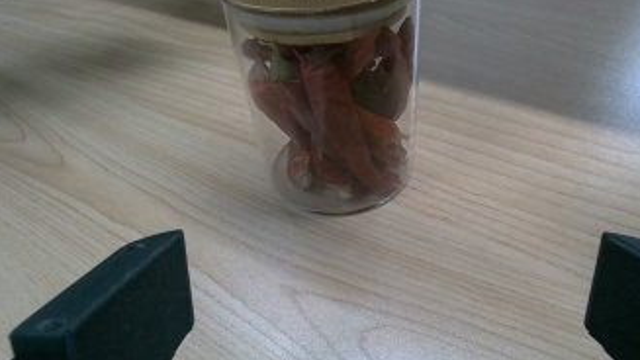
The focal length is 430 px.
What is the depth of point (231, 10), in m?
0.130
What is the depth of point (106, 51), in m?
0.298
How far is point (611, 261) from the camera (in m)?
0.084
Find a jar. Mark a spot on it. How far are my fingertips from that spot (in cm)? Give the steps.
Where the fingertips would meet: pixel (383, 248), depth ≈ 11.2 cm
Jar: pixel (323, 42), depth ≈ 12.9 cm
Forward = object depth - fingertip depth = 12.9 - 11.2 = 1.7 cm
Right of the fingertips ≈ -1.7 cm
Down from the fingertips ≈ -6.2 cm
Total distance = √(forward² + right² + down²) = √(1.7² + (-1.7)² + (-6.2)²) = 6.6 cm
